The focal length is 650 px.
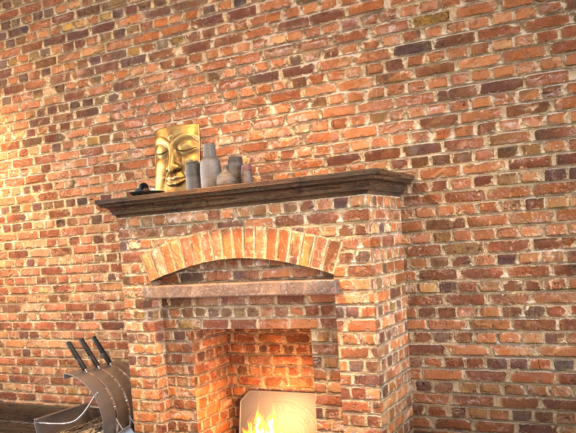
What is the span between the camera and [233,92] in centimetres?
466

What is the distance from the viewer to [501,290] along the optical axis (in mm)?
3759

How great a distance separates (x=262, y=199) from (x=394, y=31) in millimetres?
1329

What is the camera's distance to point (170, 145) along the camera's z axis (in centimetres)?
481

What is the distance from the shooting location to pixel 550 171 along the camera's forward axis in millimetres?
3642

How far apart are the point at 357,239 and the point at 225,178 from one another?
3.54 feet

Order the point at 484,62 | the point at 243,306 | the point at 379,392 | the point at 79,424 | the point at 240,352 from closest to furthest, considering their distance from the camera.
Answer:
the point at 379,392
the point at 484,62
the point at 243,306
the point at 240,352
the point at 79,424

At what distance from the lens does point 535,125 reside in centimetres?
369

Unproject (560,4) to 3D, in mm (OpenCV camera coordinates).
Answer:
(1498, -1160, 3634)

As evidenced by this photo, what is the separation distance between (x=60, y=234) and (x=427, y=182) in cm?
312

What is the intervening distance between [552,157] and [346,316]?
146 centimetres

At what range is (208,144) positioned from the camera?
4498 mm

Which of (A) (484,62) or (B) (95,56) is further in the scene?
(B) (95,56)

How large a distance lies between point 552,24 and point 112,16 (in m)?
3.22

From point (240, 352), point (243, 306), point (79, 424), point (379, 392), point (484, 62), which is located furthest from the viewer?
point (79, 424)

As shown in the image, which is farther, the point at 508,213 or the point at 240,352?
the point at 240,352

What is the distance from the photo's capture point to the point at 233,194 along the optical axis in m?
3.95

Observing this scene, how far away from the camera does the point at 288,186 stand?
3.74m

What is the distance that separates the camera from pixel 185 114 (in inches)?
191

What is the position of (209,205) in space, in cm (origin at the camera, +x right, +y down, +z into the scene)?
(-48, -6, 408)

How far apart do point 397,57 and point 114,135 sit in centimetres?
232

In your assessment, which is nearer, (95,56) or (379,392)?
(379,392)

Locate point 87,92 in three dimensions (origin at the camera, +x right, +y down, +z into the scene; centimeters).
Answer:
(-157, -96, 532)
